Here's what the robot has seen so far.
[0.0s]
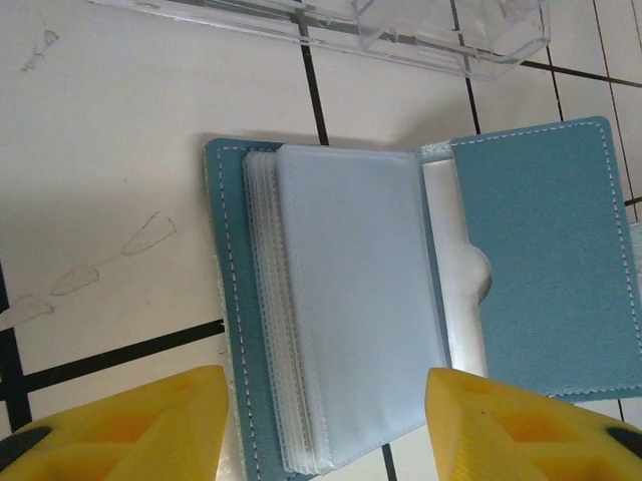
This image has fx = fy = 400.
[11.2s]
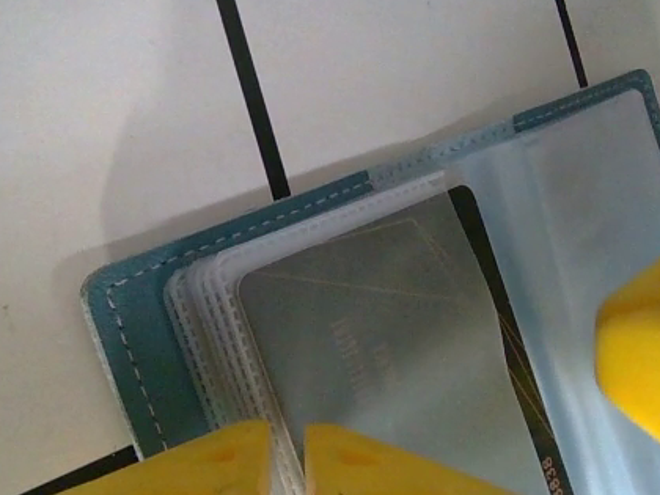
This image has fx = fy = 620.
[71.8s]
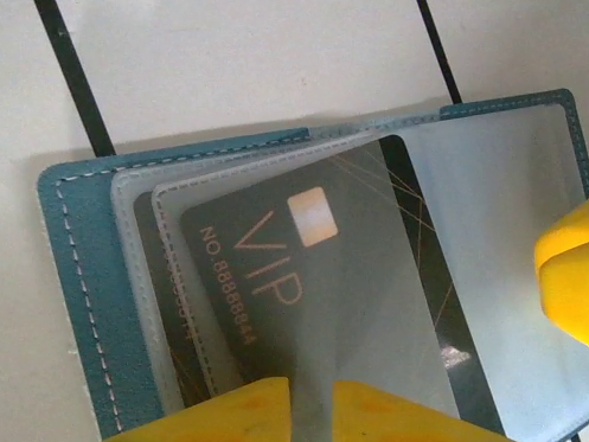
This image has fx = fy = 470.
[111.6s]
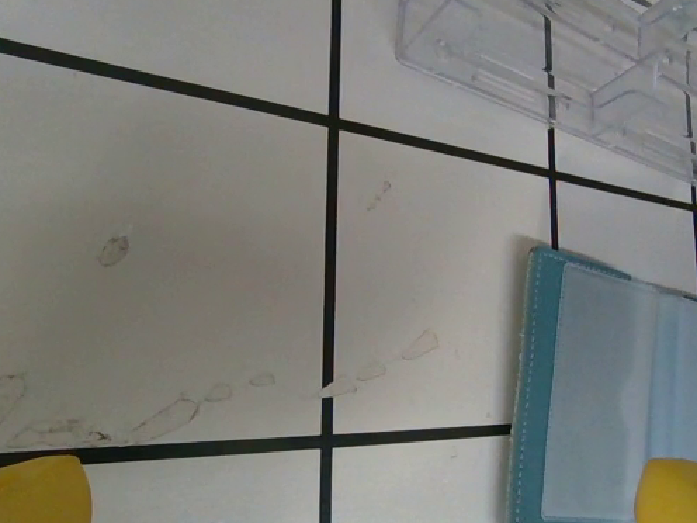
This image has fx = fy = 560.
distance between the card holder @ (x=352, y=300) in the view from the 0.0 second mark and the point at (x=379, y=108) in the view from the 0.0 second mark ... 8.4 centimetres.
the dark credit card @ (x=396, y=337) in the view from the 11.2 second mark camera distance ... 11.2 centimetres.
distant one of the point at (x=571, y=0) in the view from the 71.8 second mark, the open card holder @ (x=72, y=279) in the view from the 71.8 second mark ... The point at (x=571, y=0) in the view from the 71.8 second mark.
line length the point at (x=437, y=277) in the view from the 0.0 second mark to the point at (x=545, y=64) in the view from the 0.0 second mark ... 19.4 centimetres.
